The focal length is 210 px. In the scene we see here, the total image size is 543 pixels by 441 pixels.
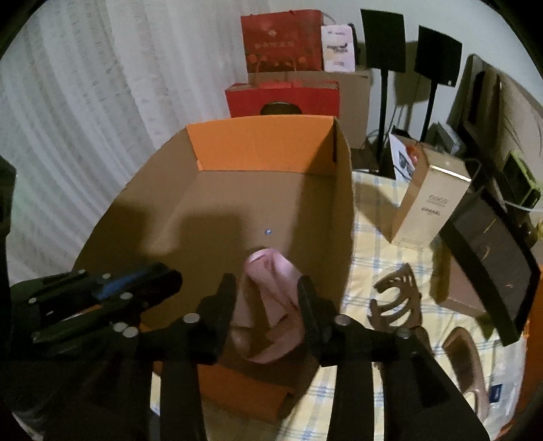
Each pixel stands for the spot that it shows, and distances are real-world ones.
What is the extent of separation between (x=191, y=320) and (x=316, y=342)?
0.165 feet

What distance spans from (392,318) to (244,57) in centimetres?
69.7

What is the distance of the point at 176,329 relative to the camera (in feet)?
0.230

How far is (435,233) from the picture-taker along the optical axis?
17.2 cm

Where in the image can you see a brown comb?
(465, 359)

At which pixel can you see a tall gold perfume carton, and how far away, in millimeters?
[427,204], 153 millimeters

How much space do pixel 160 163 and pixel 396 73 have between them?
39.14 inches

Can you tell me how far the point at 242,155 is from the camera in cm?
31.2

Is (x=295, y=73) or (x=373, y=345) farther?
(x=295, y=73)

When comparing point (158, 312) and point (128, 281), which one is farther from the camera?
point (158, 312)

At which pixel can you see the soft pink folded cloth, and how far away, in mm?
[267, 305], 189 mm

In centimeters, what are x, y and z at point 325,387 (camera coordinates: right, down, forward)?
(5.3, 14.3, 13.8)

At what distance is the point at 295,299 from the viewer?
180 millimetres

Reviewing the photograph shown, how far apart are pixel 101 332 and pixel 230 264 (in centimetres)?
17.6

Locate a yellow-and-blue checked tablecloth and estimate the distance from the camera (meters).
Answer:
(376, 244), 0.220 meters

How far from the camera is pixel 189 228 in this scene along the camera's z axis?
0.910 ft

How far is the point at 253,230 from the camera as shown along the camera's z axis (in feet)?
0.846

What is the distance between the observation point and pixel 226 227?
0.268m

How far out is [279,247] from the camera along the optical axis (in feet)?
0.777

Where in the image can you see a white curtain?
(85, 101)

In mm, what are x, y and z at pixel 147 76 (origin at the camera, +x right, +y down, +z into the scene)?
(-187, -236, 228)

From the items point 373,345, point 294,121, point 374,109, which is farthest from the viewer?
point 374,109
